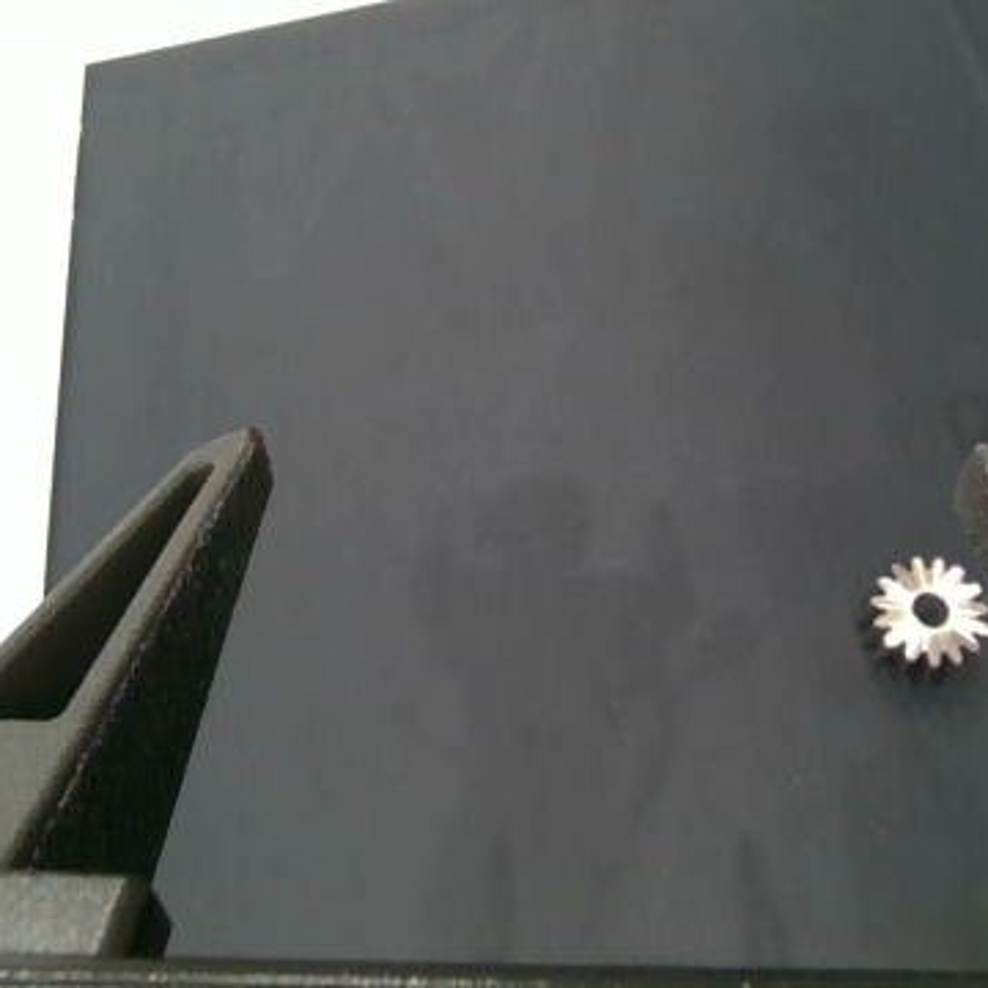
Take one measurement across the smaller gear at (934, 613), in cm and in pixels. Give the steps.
Real size: about 4.7 cm
Endpoints: (876, 613), (983, 613)
Apparent size = 983 - 876 = 107 px
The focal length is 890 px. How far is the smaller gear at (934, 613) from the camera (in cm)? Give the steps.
Depth = focal length * real size / apparent size = 890 * 4.7 / 107 = 39.1 cm
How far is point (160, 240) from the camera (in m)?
0.56
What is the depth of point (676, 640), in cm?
43.1
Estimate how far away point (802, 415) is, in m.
0.48
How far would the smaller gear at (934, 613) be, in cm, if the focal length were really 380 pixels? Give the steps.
Depth = focal length * real size / apparent size = 380 * 4.7 / 107 = 16.7 cm
